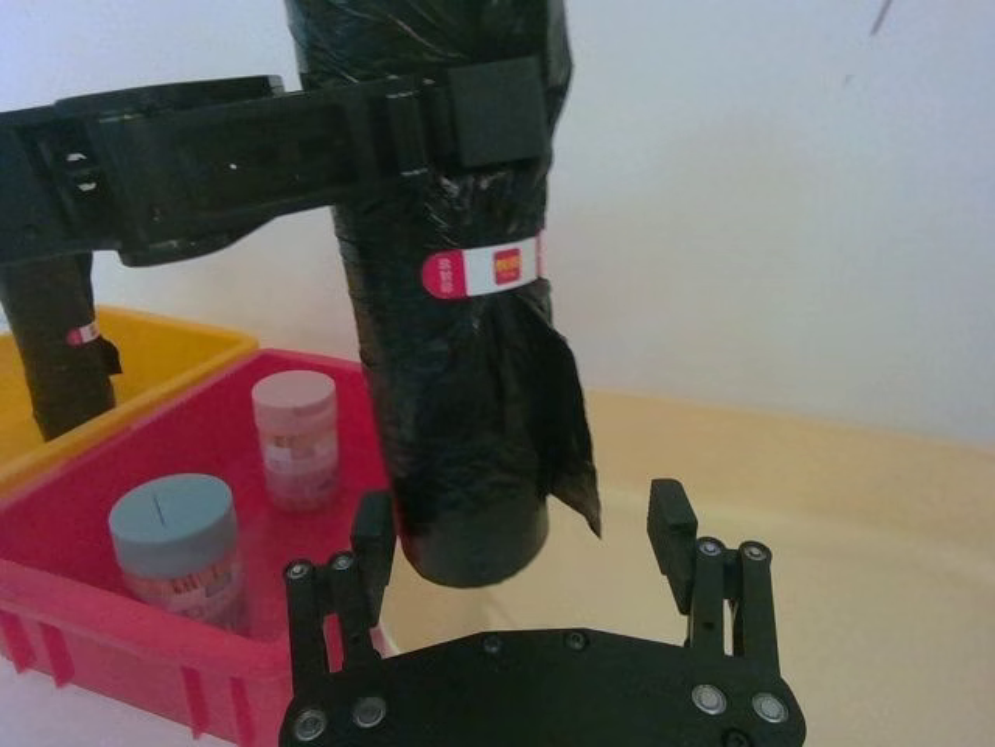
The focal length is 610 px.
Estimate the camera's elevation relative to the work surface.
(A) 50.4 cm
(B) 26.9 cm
(B) 26.9 cm
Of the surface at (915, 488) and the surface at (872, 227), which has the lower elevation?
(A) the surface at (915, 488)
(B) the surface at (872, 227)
(A) the surface at (915, 488)
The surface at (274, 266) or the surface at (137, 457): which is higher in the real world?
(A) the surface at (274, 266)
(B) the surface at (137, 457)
(A) the surface at (274, 266)
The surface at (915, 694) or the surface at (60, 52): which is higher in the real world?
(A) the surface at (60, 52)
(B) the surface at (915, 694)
(A) the surface at (60, 52)
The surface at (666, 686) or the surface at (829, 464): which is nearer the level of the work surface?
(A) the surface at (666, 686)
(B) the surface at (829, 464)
(B) the surface at (829, 464)
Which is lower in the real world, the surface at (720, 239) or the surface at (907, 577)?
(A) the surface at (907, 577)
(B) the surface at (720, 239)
(A) the surface at (907, 577)
